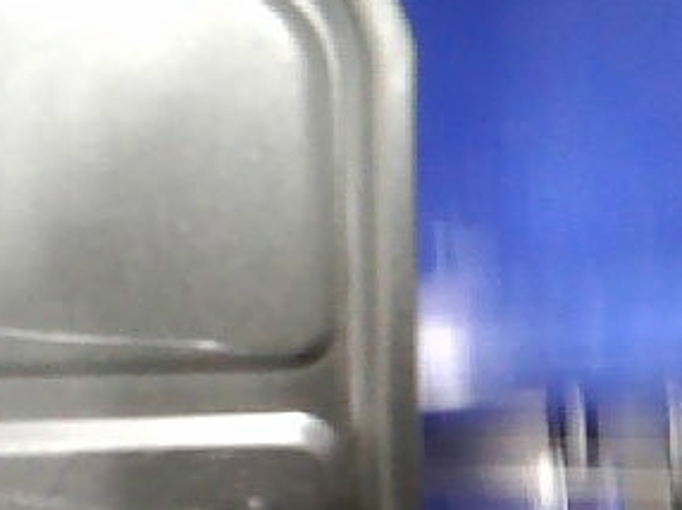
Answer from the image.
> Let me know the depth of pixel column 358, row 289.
approximately 11 cm
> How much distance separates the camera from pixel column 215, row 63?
approximately 12 cm
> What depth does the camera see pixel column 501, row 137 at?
approximately 38 cm
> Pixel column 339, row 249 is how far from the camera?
approximately 12 cm
